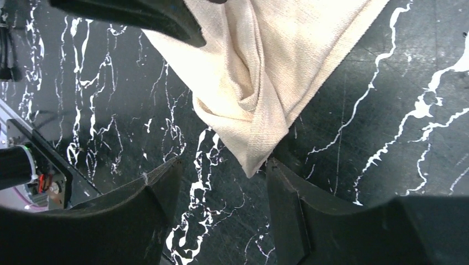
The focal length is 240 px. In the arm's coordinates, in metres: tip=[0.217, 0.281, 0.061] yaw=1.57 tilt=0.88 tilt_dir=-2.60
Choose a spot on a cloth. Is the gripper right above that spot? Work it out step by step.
Cloth: at (280, 41)
Going straight down, the gripper lands at: (240, 155)
Offset right in the picture ≈ 0.024 m
Offset up in the picture ≈ 0.076 m
Picture right, in the arm's axes = (cos(yaw), sin(yaw)) = (cos(1.57), sin(1.57)) = (0.001, 1.000)
Picture up, in the arm's axes = (-sin(yaw), cos(yaw)) = (-1.000, 0.001)
Move = offset right * picture right + offset up * picture up = 0.024 * (0.001, 1.000) + 0.076 * (-1.000, 0.001) = (-0.076, 0.024) m
Target = tip + move = (0.217, 0.281) + (-0.076, 0.024) = (0.141, 0.305) m
Length of the move = sqrt((-0.076)^2 + 0.024^2) = 0.080 m
Lined up (within 0.02 m)? 0.080 >= 0.02, so no
